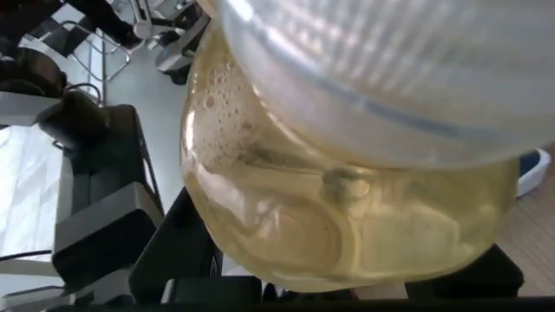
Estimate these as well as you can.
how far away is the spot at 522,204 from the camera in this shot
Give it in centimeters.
28.4 cm
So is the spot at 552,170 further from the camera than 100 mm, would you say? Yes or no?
Yes
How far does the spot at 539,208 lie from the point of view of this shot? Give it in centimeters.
27.6 cm
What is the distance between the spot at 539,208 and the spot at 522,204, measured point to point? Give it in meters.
0.013 m
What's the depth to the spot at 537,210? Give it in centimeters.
27.7 cm
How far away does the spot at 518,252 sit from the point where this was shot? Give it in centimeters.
27.0 cm
